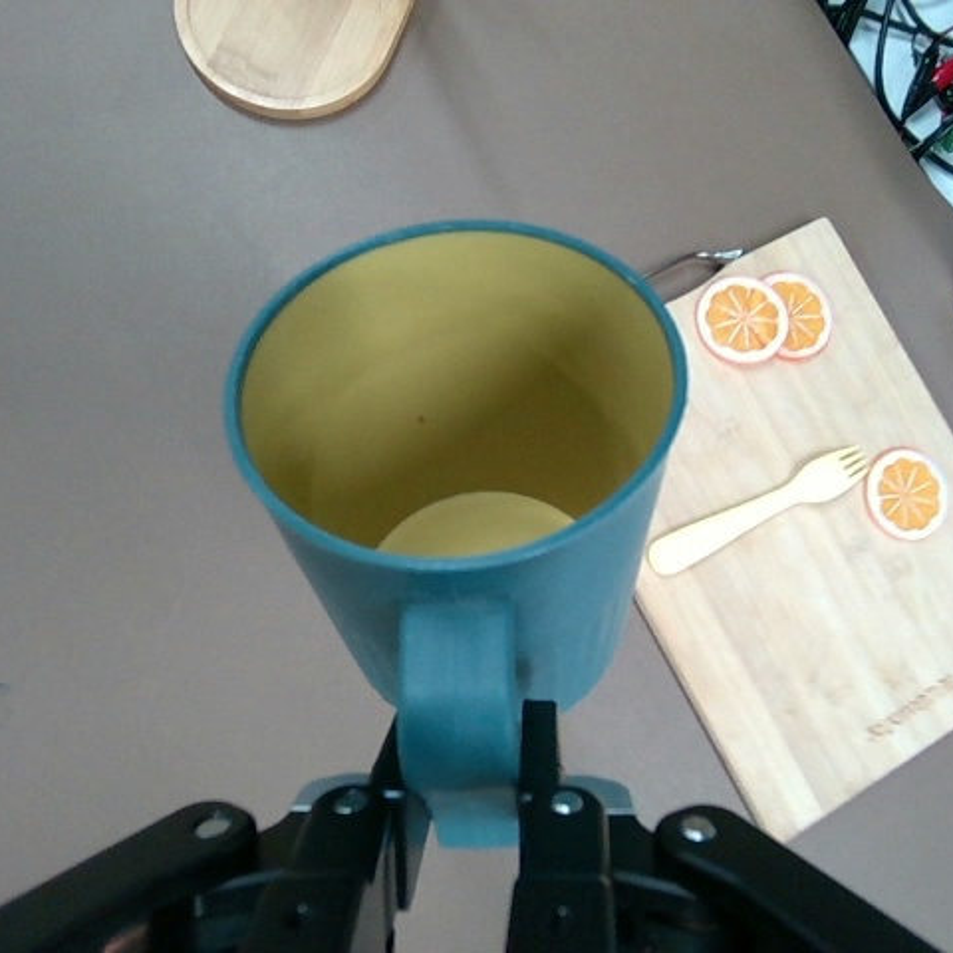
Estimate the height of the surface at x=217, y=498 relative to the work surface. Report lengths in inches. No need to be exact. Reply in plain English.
It's 0 in up.
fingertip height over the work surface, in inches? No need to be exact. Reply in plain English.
The tips are 12 in up.
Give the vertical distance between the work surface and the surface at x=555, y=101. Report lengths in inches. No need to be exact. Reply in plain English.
Its height is 0 in.
